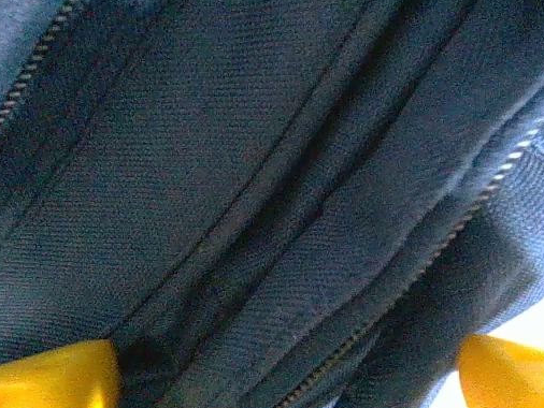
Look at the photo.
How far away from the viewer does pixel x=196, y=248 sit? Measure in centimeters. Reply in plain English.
Somewhere near 9 cm.
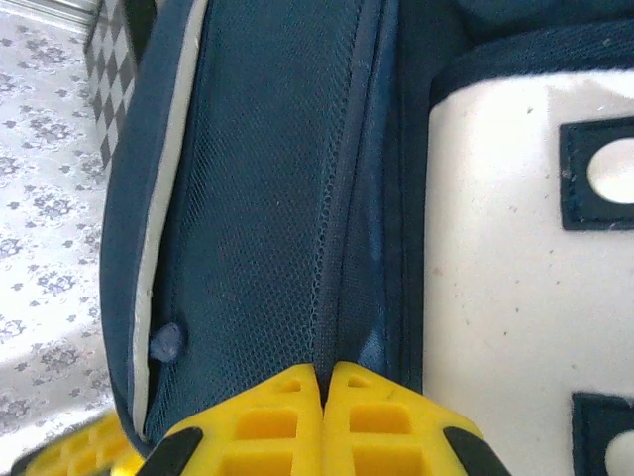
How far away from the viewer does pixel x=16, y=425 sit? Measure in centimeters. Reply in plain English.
Somewhere near 55 cm.
